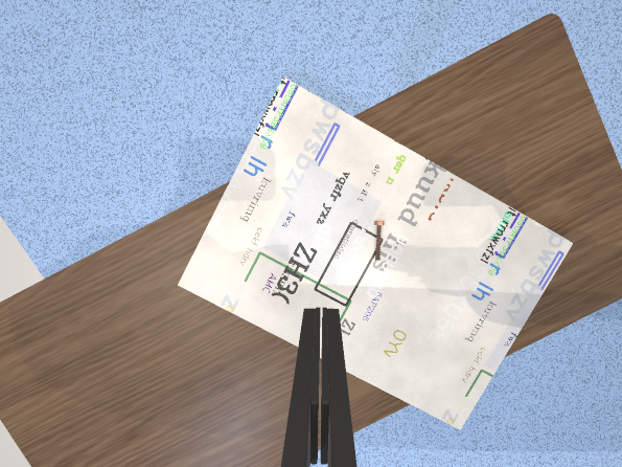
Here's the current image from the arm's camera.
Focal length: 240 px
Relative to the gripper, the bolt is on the right.
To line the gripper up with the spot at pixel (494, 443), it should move 149 millimetres right and 170 millimetres down.
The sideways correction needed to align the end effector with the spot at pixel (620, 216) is 241 millimetres right.
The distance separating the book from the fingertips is 102 millimetres.
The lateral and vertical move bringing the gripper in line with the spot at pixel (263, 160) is 42 millimetres left and 60 millimetres up.
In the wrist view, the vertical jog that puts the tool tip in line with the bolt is 6 millimetres up.
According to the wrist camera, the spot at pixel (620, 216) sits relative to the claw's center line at 18 millimetres up.
